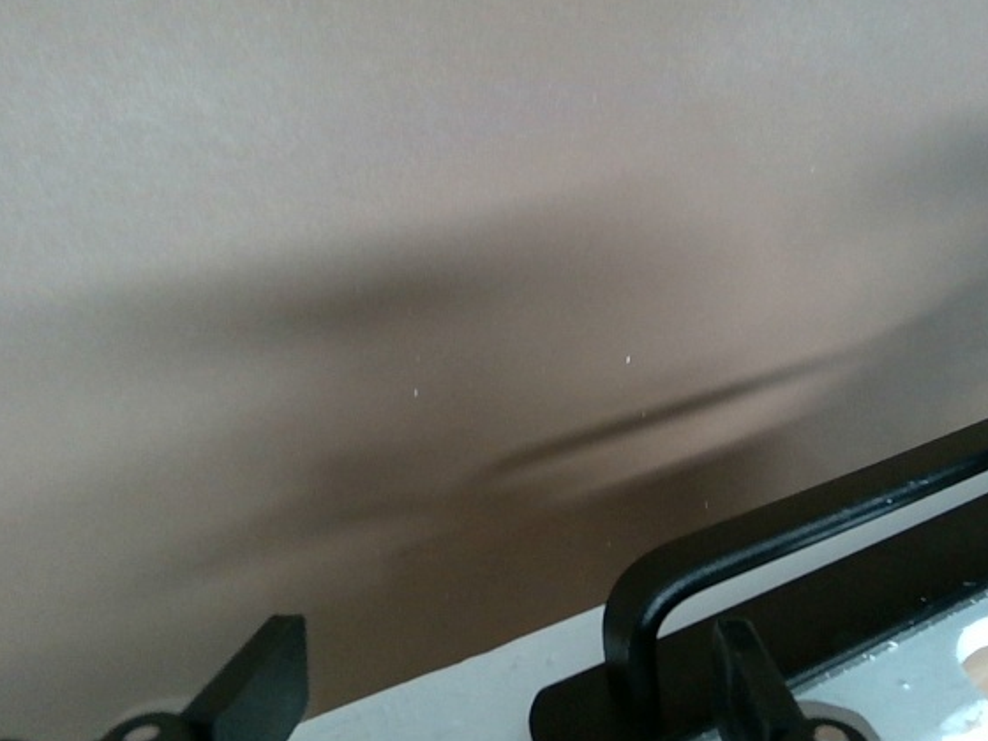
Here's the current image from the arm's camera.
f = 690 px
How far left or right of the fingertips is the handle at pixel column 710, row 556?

Right 4.5 centimetres.

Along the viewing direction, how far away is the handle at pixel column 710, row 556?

15.0 centimetres.

